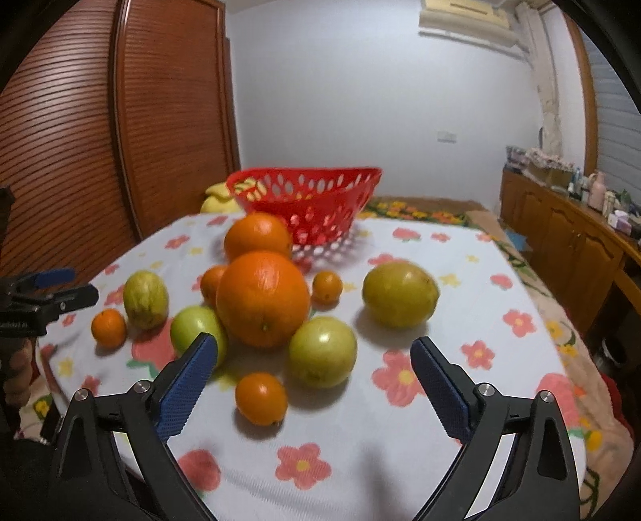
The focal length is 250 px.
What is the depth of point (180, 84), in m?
0.771
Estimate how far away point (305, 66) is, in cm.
164.1
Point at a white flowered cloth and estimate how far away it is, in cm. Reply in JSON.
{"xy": [363, 449], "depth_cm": 12.3}
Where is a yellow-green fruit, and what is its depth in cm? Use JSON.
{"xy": [401, 295], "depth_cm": 18.6}
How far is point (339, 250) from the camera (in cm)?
35.0
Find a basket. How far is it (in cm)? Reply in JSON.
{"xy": [319, 203], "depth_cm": 28.1}
